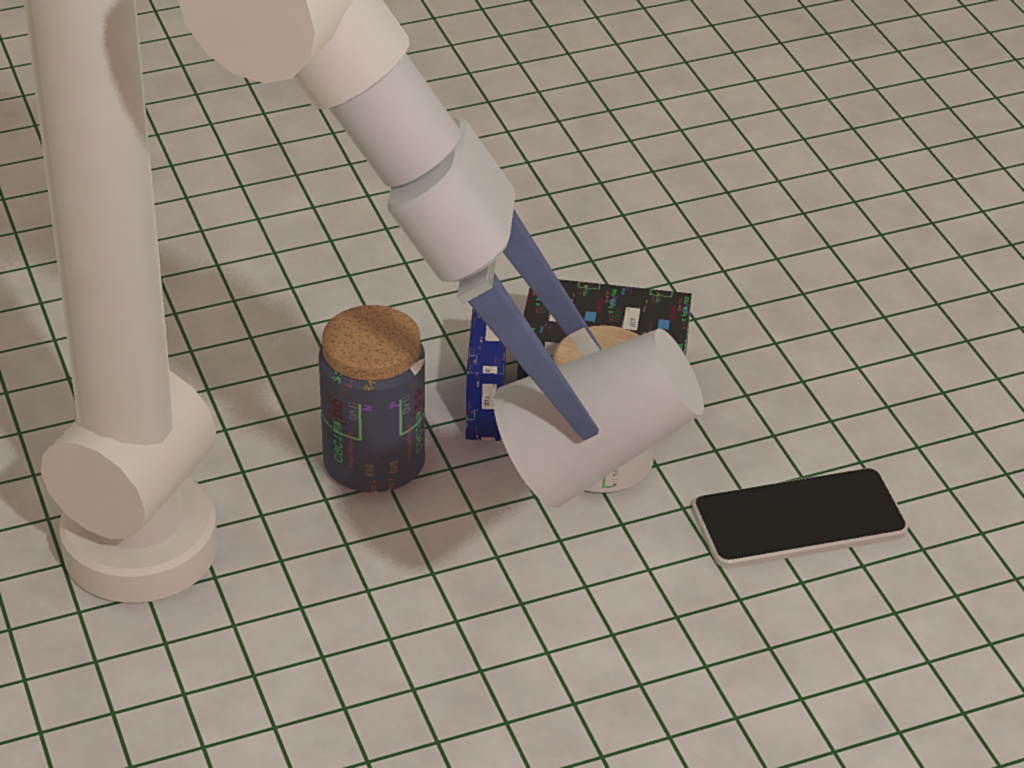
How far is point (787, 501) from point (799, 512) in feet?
0.046

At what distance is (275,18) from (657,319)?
64.8 cm

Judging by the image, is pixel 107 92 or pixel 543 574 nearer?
pixel 107 92

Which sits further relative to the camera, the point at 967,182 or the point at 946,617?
the point at 967,182

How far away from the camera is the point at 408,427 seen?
1737 millimetres

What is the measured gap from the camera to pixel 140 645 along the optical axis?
5.424 feet

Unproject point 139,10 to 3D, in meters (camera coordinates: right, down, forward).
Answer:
(-0.363, -0.364, 2.271)

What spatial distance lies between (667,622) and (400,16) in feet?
2.707

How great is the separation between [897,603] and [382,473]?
39.3cm

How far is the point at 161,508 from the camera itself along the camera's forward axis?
166.2cm

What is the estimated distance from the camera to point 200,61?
220.7 centimetres

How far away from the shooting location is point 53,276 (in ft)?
6.434

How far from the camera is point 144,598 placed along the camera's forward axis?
1.677 meters

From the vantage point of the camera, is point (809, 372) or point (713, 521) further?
point (809, 372)

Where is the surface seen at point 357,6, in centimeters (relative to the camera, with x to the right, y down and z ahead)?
(-8.4, -20.5, 126.9)

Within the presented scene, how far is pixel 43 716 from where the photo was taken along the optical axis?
1.602 meters

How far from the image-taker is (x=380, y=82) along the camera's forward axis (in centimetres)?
128.7
